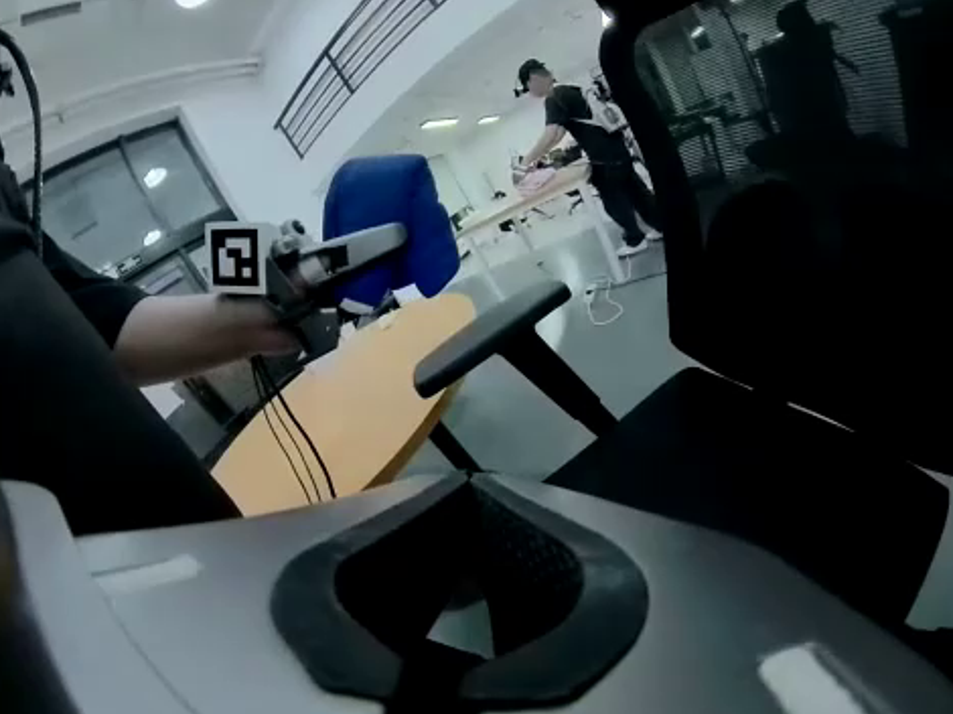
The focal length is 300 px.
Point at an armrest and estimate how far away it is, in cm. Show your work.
Position in the image: (528, 307)
Endpoints: (414, 384), (562, 284)
Size in pixels = sqrt((562 - 414)^2 + (384 - 284)^2) = 179 px
Actual size ≈ 23.4 cm
Distance = focal length * actual size / size in pixels = 300 * 23.4 / 179 = 39.2 cm
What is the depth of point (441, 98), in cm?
372.3
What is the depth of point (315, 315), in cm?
27.5
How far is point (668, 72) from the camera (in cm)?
27.7
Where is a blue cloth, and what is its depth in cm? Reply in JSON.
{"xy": [372, 191], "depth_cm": 26.3}
